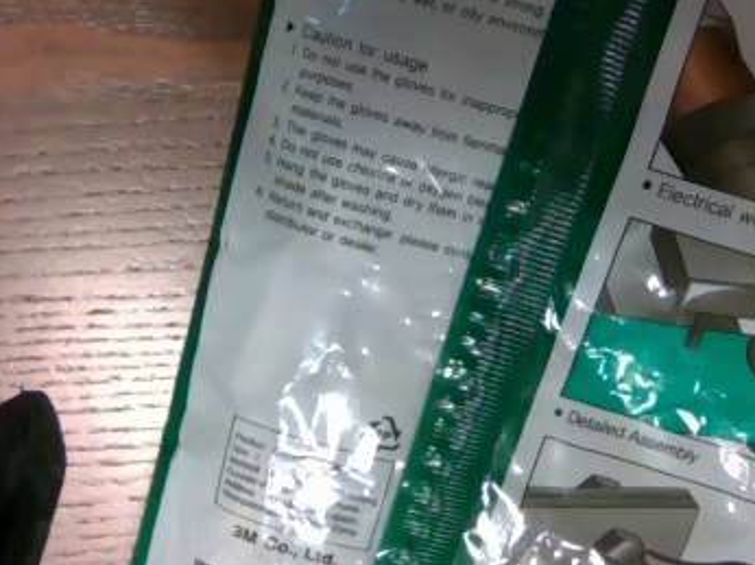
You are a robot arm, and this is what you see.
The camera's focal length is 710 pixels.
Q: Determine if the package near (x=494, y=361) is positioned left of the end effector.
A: no
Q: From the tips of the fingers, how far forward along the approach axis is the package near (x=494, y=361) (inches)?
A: 1.6 inches
